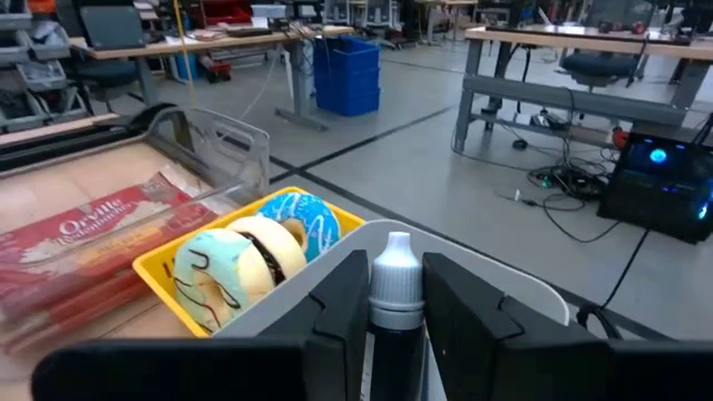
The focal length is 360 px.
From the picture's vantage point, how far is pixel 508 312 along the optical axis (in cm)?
6.7

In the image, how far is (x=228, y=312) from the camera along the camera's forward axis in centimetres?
22.7

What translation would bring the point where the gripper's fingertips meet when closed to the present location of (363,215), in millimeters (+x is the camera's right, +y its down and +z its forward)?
(20, 54, 1819)

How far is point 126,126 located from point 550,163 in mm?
2579

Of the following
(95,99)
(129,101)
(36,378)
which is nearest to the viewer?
(36,378)

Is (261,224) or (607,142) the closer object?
(261,224)

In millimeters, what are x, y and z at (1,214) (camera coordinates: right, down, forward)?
(-410, 14, 412)

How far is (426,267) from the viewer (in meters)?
0.097

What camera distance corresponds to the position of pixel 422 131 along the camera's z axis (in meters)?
2.998

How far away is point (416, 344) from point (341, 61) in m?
3.176

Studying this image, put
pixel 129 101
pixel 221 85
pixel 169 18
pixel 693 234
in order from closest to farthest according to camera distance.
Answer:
pixel 693 234 < pixel 169 18 < pixel 129 101 < pixel 221 85

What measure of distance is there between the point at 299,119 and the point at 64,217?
2.901 m

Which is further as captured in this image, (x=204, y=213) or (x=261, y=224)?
(x=204, y=213)

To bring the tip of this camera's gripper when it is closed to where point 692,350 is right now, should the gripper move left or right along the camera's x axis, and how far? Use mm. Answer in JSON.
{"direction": "right", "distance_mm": 22}

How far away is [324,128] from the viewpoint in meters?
3.006

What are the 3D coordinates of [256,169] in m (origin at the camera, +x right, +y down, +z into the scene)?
(-0.104, -0.033, 0.370)

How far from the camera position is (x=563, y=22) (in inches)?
101.31

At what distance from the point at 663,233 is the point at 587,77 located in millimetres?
1633

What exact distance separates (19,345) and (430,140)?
9.090 ft

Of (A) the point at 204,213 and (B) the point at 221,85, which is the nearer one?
(A) the point at 204,213

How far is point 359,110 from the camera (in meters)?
3.316

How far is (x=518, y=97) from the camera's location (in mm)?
2322

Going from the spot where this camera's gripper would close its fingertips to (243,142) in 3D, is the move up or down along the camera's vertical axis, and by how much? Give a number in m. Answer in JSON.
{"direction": "up", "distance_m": 0.081}

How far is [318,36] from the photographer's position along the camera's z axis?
8.709 feet

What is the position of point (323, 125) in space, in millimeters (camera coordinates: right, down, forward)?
(-285, -636, 3001)

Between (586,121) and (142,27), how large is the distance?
2.944m

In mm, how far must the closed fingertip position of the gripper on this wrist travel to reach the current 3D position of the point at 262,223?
168
